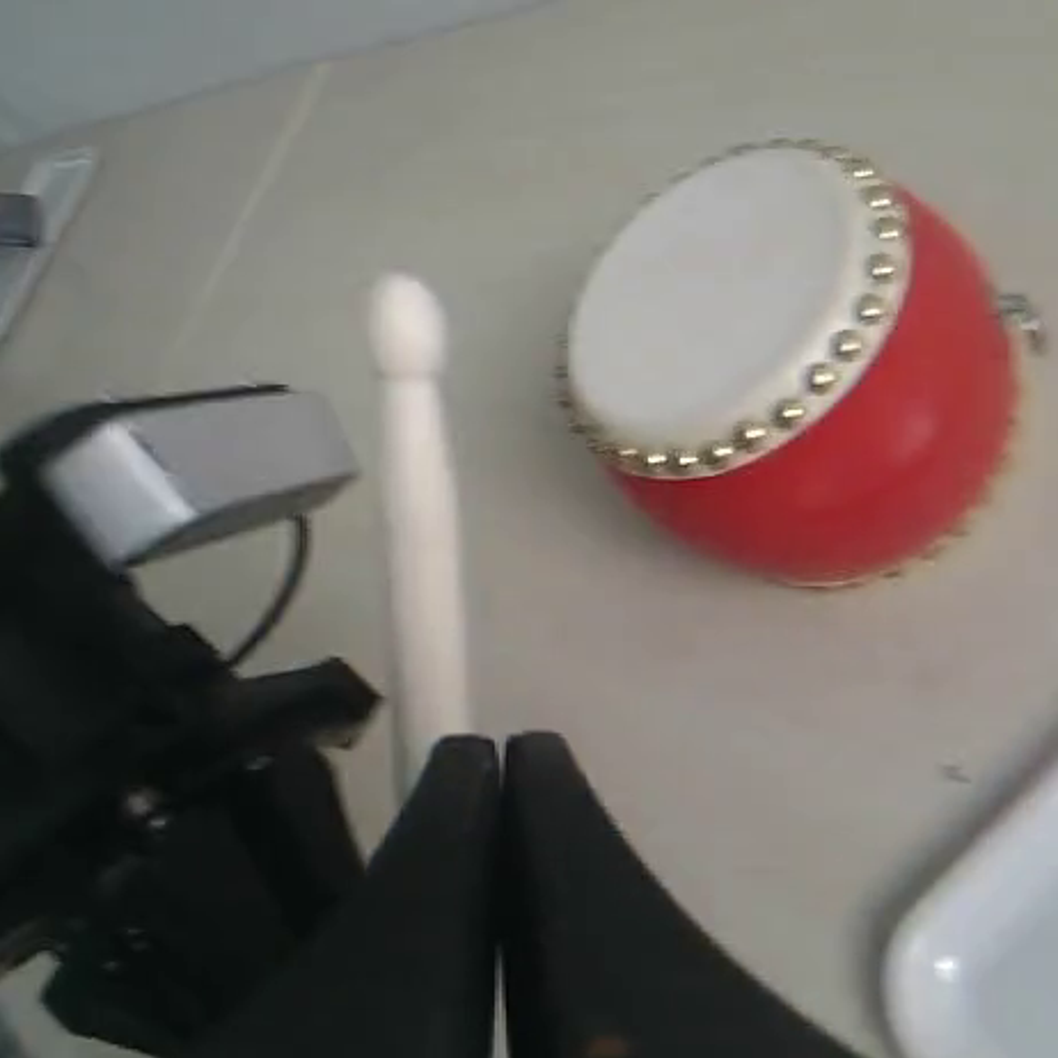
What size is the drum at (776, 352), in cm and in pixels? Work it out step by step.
True size ≈ 14.2 cm
Edge pixels: (621, 234), (975, 503)
Size in pixels = √((975 - 621)² + (503 - 234)²) = 445 px
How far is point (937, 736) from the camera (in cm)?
34.7
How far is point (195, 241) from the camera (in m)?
0.92
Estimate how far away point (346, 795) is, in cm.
51.3
